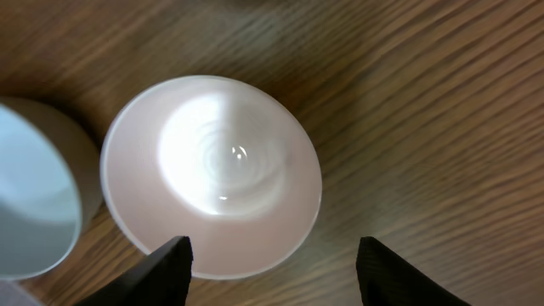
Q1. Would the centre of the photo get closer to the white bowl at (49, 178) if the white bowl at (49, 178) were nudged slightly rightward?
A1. yes

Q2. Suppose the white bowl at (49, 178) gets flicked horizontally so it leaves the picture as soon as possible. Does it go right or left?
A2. left

